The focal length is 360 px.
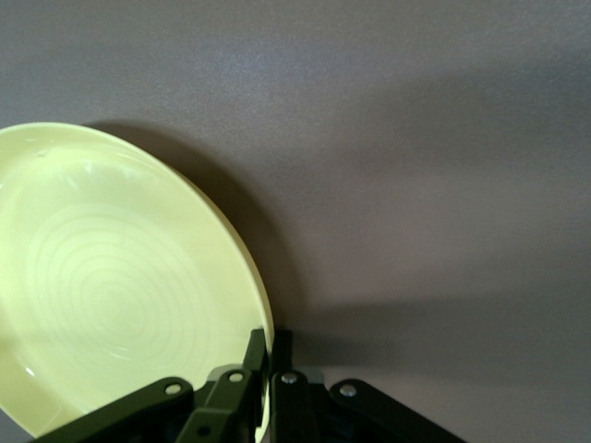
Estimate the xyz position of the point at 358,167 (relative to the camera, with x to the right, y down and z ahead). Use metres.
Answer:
(0.022, -0.020, 0.129)

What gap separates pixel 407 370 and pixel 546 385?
5.1 cm

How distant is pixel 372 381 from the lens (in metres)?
0.155

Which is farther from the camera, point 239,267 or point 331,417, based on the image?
point 239,267

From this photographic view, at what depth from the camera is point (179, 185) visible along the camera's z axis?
134 millimetres

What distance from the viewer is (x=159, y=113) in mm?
140

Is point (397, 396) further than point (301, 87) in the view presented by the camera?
Yes

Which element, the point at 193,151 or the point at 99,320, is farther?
the point at 99,320

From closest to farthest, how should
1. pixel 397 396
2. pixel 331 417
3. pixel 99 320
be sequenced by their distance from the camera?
pixel 331 417, pixel 397 396, pixel 99 320

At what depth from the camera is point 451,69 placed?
11.2 cm

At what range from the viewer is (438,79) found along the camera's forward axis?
114mm

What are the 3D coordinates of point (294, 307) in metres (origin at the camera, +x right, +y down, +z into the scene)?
(-0.002, 0.036, 0.153)

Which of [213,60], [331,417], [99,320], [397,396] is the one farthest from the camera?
[99,320]

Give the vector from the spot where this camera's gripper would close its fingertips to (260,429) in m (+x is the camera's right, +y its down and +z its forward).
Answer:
(-0.005, 0.027, -0.015)

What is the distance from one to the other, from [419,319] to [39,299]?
189mm

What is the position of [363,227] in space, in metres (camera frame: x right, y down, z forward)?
(0.025, 0.002, 0.135)

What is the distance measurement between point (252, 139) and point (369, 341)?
9.5 cm

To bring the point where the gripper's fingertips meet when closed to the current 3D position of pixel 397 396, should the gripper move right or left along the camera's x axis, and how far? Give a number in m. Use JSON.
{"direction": "right", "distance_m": 0.054}

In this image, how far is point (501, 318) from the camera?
0.437 feet

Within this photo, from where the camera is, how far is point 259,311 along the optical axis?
14.9cm

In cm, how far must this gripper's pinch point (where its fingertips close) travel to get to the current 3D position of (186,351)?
4.2

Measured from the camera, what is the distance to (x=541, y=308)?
0.128m

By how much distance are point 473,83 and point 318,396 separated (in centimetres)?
11.2

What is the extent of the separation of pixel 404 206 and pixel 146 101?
10.8cm

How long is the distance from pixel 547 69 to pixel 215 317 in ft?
0.495

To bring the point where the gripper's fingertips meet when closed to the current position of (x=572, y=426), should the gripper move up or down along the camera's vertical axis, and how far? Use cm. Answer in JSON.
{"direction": "down", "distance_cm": 2.0}

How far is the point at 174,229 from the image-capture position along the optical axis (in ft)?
0.486
